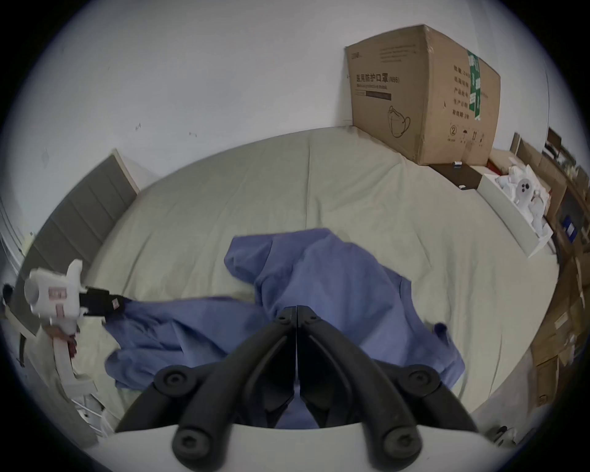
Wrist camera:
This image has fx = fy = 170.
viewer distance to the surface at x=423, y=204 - 33.0 centimeters
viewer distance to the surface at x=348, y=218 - 33.7 centimeters
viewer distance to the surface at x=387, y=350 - 14.8 centimeters
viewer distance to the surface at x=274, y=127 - 84.6 centimeters
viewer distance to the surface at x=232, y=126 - 80.0 centimeters
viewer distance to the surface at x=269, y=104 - 75.2 centimeters
